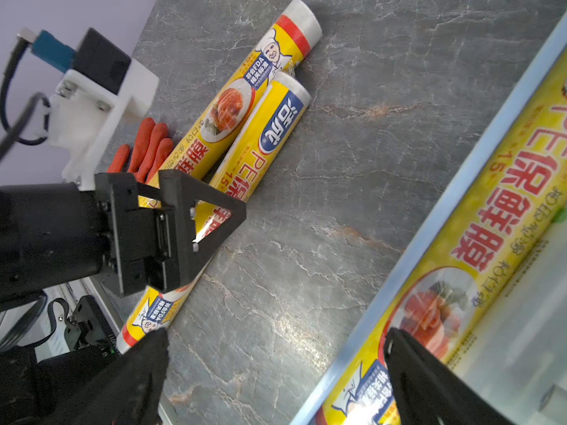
How far in the gripper's pointing direction does the basket seen at <542, 315> lie beyond the fingertips? Use inches.
0.8

The basket seen at <542, 315> left of the gripper? Yes or no?
No.

